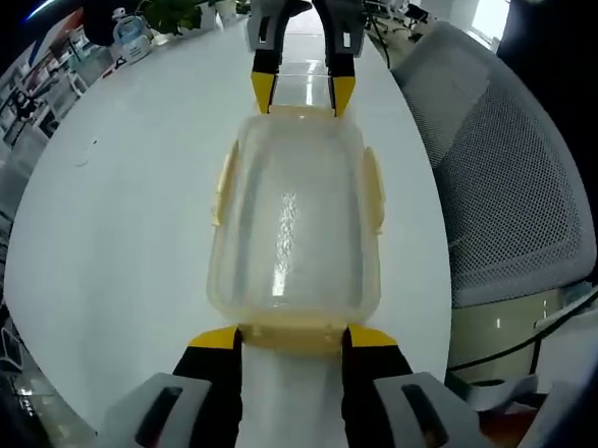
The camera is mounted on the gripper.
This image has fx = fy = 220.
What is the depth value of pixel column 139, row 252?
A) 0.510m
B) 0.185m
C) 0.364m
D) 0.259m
B)
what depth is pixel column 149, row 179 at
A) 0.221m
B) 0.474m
A)
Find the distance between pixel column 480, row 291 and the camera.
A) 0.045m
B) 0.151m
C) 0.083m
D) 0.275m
B)
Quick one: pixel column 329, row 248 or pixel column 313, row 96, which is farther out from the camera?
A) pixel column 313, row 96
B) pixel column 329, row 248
A)
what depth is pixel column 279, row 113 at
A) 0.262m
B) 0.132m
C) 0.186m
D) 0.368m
C)
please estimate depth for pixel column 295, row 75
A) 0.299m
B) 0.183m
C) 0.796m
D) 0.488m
A)
